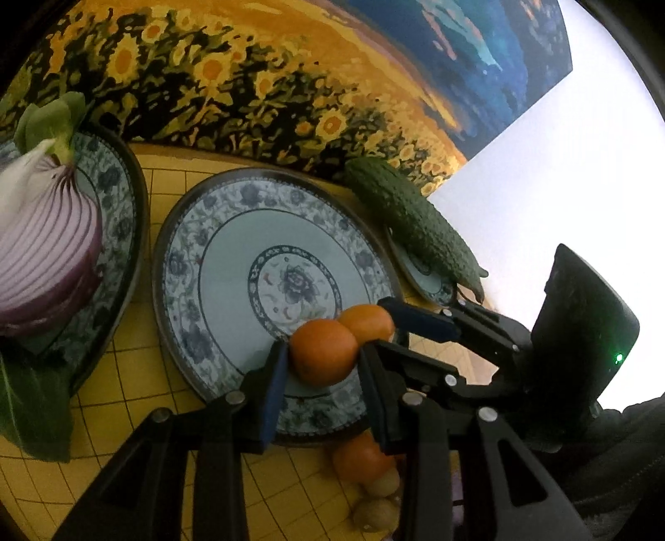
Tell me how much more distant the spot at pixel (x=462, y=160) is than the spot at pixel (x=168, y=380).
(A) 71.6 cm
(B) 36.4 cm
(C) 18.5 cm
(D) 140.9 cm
C

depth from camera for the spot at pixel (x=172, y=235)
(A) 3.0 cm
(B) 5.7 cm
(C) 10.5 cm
C

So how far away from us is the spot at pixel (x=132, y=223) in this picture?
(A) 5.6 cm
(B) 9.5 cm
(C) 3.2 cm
B

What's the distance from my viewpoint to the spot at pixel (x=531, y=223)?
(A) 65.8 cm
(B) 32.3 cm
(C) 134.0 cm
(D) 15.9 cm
B

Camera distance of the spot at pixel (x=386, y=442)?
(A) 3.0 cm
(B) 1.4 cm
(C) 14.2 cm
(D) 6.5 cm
D

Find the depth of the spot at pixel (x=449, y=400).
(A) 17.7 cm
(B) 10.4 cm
B

